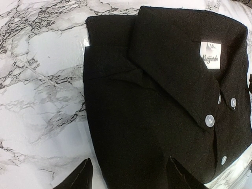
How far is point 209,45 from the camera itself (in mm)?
108

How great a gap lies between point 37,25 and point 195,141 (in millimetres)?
196

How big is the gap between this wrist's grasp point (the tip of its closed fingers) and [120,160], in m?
0.024

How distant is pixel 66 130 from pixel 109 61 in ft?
0.235

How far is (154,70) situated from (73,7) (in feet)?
0.328

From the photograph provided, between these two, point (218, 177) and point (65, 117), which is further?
point (218, 177)

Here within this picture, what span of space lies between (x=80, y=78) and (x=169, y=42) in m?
0.082

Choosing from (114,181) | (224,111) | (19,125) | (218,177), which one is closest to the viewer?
(19,125)

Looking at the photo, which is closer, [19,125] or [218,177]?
[19,125]

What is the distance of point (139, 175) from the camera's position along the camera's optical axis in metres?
0.116

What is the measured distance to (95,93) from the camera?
112 mm

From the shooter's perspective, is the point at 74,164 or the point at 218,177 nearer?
the point at 74,164

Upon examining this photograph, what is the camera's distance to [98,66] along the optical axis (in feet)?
0.361

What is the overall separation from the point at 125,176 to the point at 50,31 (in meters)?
0.156

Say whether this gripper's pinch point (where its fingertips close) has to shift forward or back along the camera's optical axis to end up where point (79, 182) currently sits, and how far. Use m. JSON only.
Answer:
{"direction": "back", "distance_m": 0.027}

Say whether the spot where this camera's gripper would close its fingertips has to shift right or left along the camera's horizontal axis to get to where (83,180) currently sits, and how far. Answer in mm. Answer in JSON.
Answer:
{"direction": "left", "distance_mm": 31}

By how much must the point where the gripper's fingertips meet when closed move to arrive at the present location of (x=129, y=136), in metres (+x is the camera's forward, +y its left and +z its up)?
(0.021, 0.001, 0.018)

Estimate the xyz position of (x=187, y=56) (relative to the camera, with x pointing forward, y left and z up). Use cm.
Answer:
(10.9, -5.4, 3.7)

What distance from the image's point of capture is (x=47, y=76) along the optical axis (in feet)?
0.328

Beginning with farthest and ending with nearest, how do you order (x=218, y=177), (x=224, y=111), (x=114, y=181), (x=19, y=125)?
(x=218, y=177)
(x=224, y=111)
(x=114, y=181)
(x=19, y=125)

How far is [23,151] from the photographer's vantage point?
0.093 metres

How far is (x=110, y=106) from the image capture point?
0.369ft

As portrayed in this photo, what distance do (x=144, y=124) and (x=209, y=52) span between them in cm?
9.7

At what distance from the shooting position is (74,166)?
110 mm

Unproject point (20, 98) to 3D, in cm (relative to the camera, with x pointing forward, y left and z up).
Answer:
(9.2, 9.7, -0.1)

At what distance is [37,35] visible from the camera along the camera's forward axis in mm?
93

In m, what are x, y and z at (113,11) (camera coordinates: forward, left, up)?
(0.114, 0.015, 0.086)
